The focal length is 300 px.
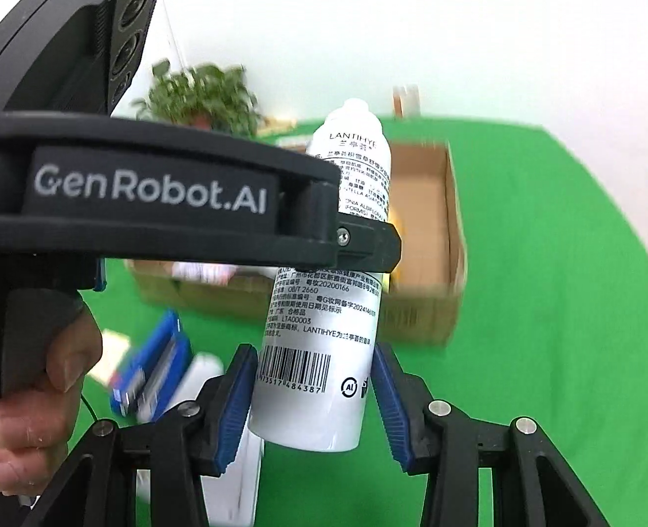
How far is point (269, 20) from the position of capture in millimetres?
812

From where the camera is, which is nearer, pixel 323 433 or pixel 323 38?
pixel 323 433

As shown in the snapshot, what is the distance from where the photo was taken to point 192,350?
355 millimetres

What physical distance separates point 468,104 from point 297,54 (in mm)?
599

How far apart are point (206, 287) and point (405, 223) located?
0.307 m

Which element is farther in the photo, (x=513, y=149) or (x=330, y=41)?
(x=330, y=41)

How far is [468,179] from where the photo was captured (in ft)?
1.872

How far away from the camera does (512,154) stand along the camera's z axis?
65.0 centimetres

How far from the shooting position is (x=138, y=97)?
2.949 feet

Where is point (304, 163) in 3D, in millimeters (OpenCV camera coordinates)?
(-4, -22, 64)

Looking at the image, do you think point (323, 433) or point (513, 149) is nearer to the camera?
point (323, 433)

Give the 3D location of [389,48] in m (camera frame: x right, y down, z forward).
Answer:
(0.215, -0.687, 0.788)

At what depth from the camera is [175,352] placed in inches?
12.77

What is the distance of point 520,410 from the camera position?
22.7cm

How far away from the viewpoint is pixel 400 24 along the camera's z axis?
2.366ft

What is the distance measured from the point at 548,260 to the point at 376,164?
1.251 ft

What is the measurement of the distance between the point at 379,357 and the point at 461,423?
46 mm
